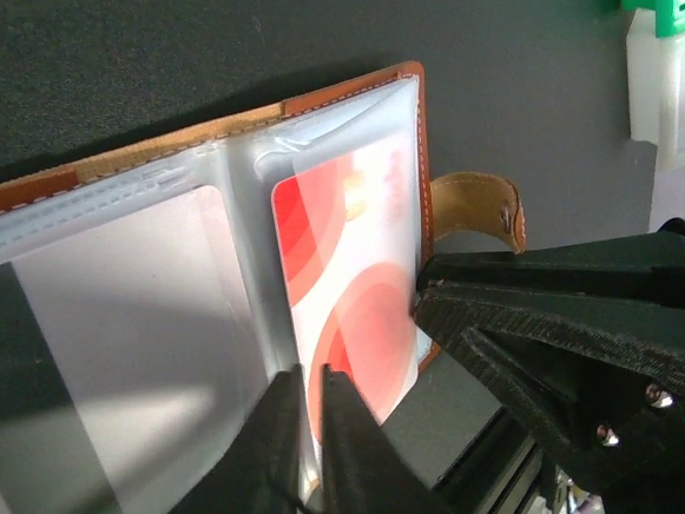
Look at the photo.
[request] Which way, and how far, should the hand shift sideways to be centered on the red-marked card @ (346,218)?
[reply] 8 mm to the right.
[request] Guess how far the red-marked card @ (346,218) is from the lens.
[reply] ~111 mm.
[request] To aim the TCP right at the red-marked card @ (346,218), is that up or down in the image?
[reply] Up.
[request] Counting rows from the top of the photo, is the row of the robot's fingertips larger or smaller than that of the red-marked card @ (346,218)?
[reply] Larger.
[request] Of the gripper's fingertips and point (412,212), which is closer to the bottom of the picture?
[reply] The gripper's fingertips.
